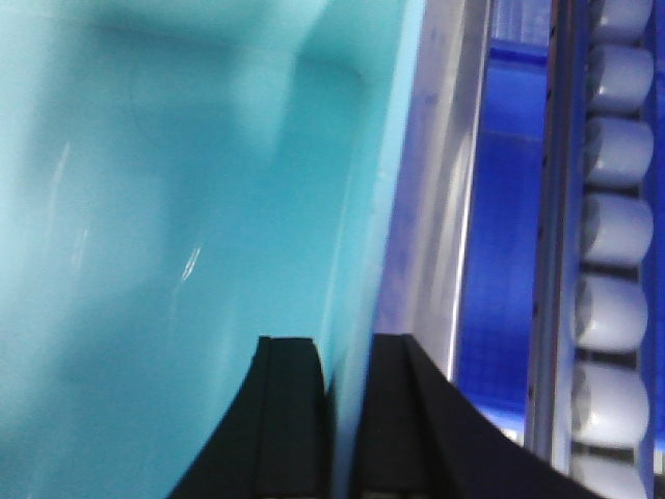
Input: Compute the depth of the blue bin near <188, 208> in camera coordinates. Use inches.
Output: Roughly 8.3 in from the viewpoint.
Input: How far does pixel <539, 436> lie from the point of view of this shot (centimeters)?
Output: Its depth is about 21.2 cm.
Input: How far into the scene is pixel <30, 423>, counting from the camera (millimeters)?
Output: Maybe 192 mm.
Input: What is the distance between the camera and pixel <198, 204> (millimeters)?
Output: About 212 mm from the camera.
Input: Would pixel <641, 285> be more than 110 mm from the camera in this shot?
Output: Yes
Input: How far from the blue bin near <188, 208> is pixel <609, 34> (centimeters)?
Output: 20.2 cm
